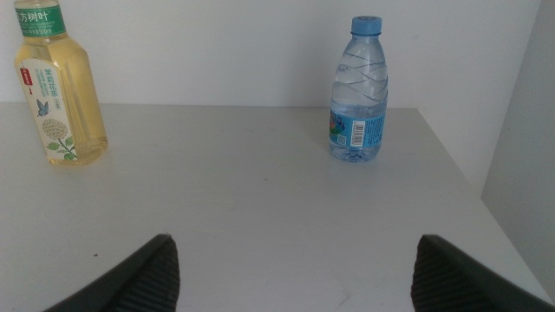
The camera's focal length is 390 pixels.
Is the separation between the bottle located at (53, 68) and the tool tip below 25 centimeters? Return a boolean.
false
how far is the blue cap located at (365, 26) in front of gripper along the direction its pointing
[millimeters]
336 millimeters
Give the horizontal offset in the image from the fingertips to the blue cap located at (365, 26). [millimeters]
right 85 millimeters
